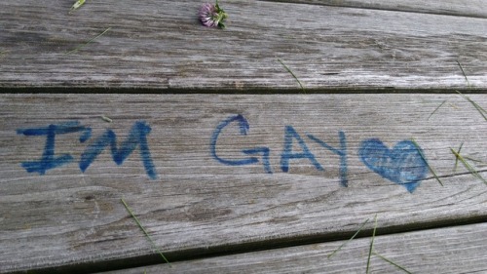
<question>Estimate how far from the lens the blue chalk heart is.</question>
<answer>0.683 m</answer>
<question>checking depth order, the surface at 484,87 or the surface at 360,163 nearer the camera?</question>
<answer>the surface at 360,163</answer>
<question>In this picture, how far from the camera is the green grass blade located at 144,230?</question>
<answer>0.597 m</answer>
<question>How far is the surface at 431,128 from the green grass blade located at 144,230?</question>
<answer>0.295 m</answer>
<question>How far into the scene is the surface at 431,128, counting from the camera?</question>
<answer>0.716 m</answer>
